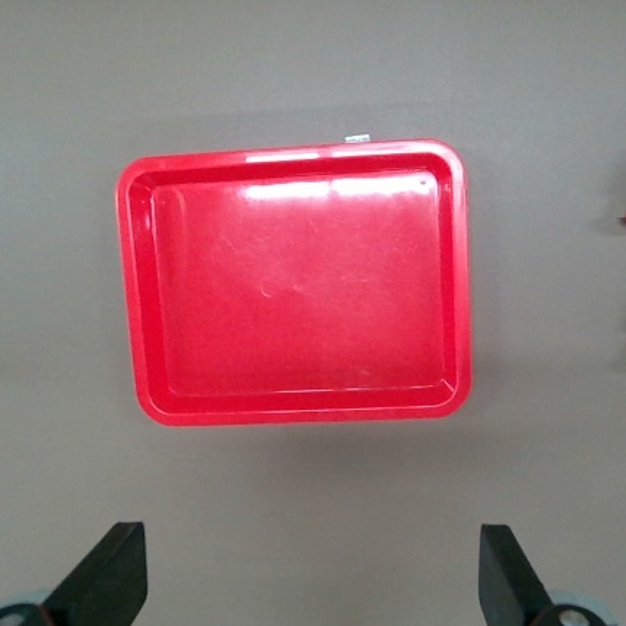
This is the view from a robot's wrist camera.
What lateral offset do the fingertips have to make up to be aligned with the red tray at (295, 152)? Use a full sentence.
The horizontal offset in the image from the tool tip to the red tray at (295, 152) is 4.2 centimetres to the left.
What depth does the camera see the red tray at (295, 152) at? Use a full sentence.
The red tray at (295, 152) lies at roughly 52.7 centimetres from the camera.
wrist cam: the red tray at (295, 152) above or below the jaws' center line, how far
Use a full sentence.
The up/down move of the end effector in its own frame that lines it up with the red tray at (295, 152) is 18.9 centimetres up.
